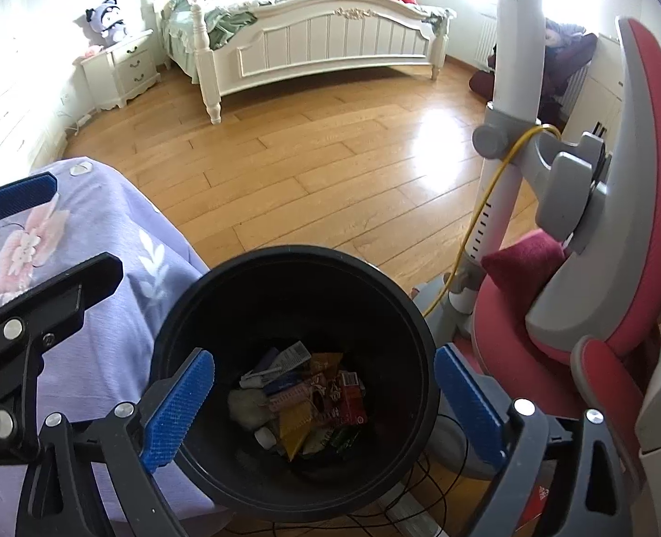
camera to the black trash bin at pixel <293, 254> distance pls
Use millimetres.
307 mm.

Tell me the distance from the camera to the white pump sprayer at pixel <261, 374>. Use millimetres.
455 mm.

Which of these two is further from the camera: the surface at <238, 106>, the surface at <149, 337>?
The surface at <238, 106>.

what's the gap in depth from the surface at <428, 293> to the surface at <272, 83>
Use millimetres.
964 mm.

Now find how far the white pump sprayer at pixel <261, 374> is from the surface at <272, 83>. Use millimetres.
1930 mm.

